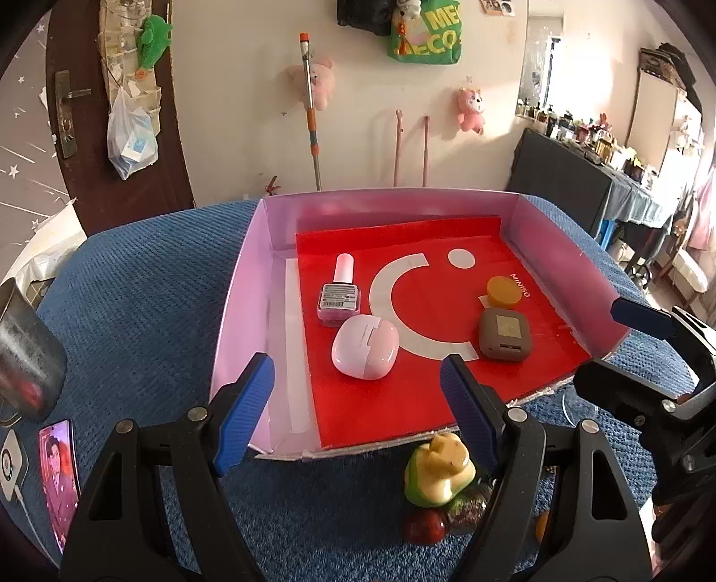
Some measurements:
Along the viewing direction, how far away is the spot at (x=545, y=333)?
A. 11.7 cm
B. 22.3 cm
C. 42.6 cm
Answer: B
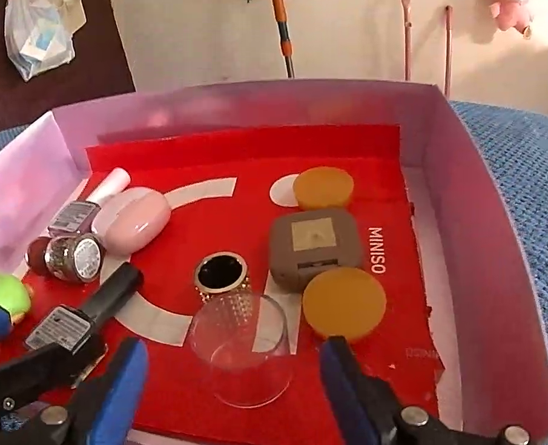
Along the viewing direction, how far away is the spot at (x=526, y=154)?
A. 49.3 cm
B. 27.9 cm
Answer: B
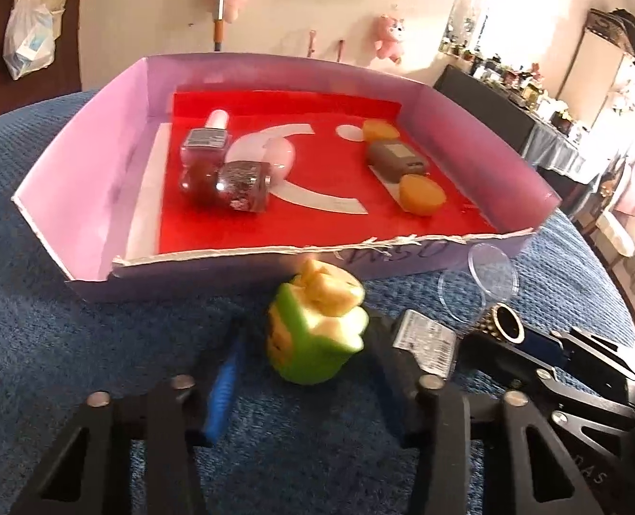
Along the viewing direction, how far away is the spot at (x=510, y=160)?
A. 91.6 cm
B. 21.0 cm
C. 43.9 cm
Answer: B
